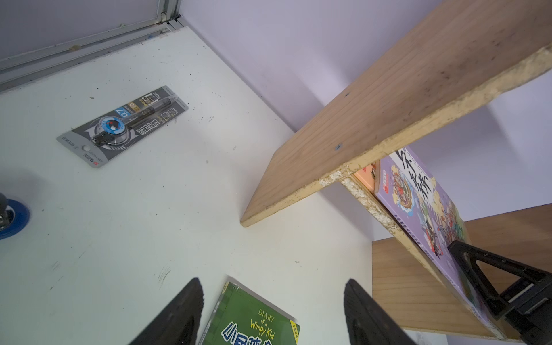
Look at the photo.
Operator: Is the pen pack near 100,139 less wide than 4.3 cm?
A. No
B. Yes
Robot: A
Operator: Keeping the purple book near 409,192 where it is, which way must the green cartoon book near 244,322 be moved to reach it, right or left?
A. right
B. left
Robot: A
Operator: If the green cartoon book near 244,322 were picked up and set down at the pen pack near 100,139, which way would it have moved across the image: left or right?
A. right
B. left
Robot: B
Operator: In the image, going from the green cartoon book near 244,322 to the purple book near 409,192, is the direction up or down?
A. down
B. up
Robot: B
